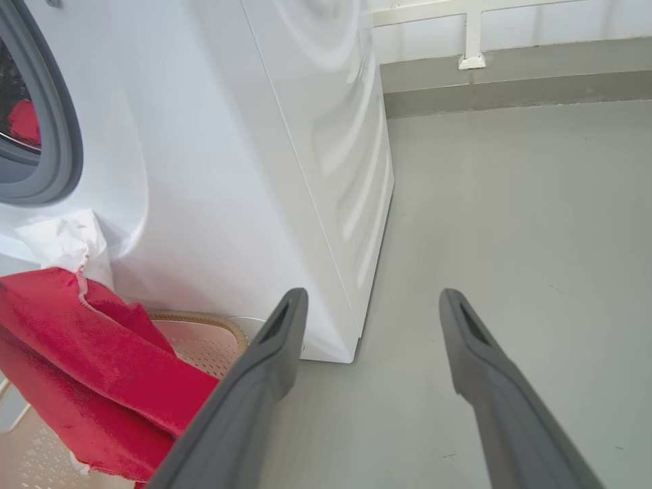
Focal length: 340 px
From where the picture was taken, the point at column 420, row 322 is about 50.6 cm away.
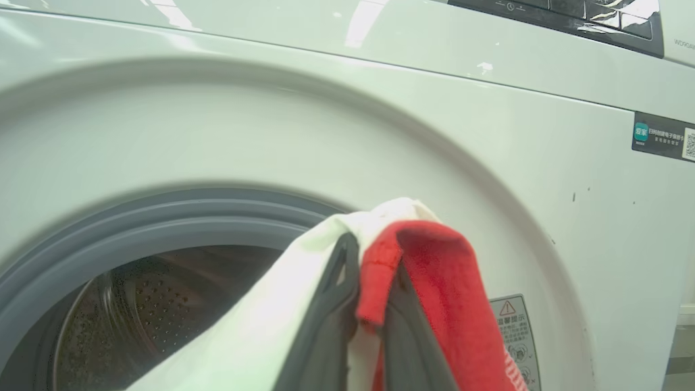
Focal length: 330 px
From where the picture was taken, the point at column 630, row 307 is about 19.4 cm away.
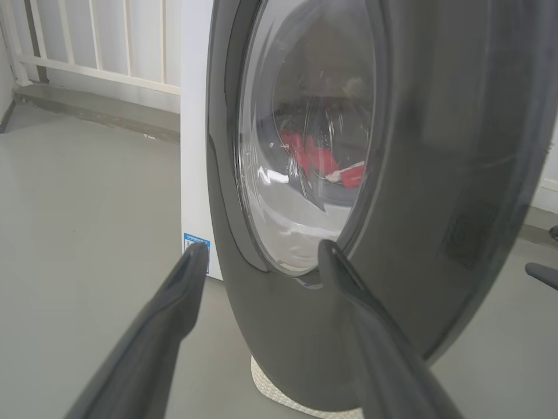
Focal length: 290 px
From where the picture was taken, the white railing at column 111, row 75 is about 121.3 cm away.
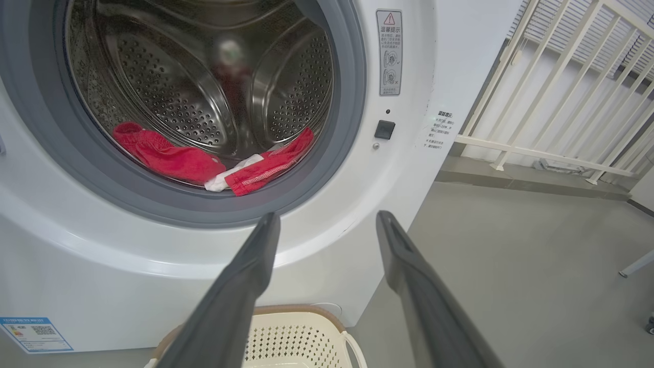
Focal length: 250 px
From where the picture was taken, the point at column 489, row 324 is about 74.0 cm away.
